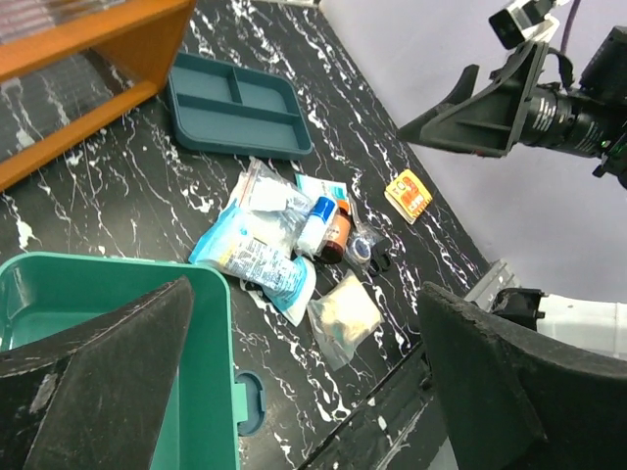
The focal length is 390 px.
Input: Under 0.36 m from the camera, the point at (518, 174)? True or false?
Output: false
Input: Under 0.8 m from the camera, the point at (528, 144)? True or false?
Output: true
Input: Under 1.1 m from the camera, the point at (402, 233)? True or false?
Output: true
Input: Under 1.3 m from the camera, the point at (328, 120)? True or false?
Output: true
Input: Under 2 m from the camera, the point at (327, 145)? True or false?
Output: true
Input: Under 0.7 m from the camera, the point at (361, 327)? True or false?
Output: true
